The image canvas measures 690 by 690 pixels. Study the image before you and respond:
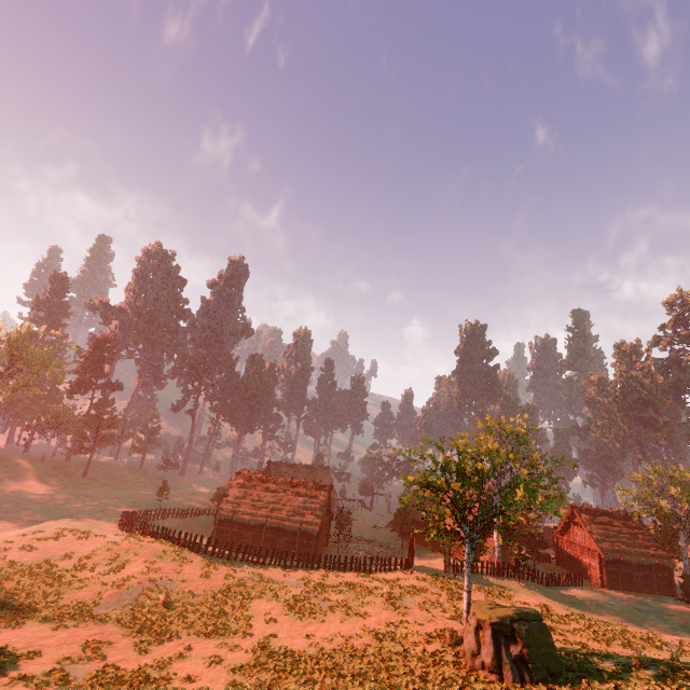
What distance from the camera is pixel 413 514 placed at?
49406mm

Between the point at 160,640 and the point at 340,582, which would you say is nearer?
the point at 160,640

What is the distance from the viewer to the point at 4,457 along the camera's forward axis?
56.3 meters

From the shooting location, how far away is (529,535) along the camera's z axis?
147 feet

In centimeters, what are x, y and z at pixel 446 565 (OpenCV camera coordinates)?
(997, 2157, 3375)

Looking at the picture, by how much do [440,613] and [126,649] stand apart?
60.1 ft

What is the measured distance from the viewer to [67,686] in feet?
42.1

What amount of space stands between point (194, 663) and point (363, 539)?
1507 inches

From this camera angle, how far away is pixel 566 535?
1789 inches

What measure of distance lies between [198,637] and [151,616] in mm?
3635

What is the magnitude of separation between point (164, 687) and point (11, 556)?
18.9 m

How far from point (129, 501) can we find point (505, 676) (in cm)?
5407

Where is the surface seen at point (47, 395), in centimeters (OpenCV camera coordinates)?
(-5827, 984, 6769)

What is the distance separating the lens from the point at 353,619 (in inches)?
832

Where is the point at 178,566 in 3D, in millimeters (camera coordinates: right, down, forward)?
(-12214, 16245, 25297)

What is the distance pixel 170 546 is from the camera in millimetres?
27656

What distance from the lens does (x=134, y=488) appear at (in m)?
59.9

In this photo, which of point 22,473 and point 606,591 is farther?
point 22,473

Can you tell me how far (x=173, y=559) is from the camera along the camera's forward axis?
25.9 m

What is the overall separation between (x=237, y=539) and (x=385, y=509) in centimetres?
4402

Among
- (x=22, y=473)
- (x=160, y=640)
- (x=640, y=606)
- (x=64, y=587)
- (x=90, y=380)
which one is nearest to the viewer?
(x=160, y=640)

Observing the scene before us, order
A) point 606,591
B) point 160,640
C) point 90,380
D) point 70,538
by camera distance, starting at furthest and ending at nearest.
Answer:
point 90,380 > point 606,591 > point 70,538 > point 160,640

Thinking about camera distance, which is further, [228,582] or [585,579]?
[585,579]
